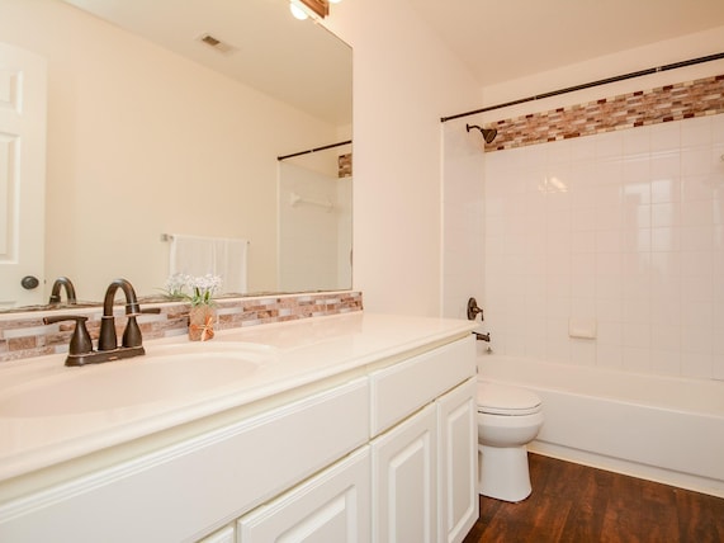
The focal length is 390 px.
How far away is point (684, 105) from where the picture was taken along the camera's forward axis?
2273 mm

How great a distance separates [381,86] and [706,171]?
201 cm

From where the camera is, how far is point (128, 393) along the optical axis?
0.79 m

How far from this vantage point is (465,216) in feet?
8.75

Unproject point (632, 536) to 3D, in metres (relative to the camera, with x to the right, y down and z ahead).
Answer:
(1.05, 1.03, 1.46)

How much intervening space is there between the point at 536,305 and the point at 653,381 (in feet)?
2.66

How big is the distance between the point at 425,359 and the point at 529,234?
81.2 inches

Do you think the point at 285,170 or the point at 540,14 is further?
the point at 540,14

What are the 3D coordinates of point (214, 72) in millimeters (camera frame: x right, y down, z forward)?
(-453, -614, 1209)

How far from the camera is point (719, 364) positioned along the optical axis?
2.16 metres

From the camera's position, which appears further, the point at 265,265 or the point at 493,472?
the point at 493,472

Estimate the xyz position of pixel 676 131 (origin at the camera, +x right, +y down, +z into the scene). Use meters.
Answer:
(1.93, -0.86, 2.29)

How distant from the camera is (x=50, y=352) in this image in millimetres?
860

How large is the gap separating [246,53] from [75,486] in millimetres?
1295

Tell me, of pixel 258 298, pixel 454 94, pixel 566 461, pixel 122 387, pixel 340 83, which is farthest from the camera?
pixel 454 94

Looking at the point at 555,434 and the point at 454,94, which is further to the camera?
the point at 454,94

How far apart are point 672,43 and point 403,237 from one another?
2.13 metres

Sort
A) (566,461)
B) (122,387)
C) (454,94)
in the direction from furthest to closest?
(454,94)
(566,461)
(122,387)

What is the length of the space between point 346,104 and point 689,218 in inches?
85.1

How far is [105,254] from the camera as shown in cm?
98

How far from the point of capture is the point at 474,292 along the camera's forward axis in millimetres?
2792

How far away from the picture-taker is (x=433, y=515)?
113 centimetres

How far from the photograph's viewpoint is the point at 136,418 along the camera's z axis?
1.61ft
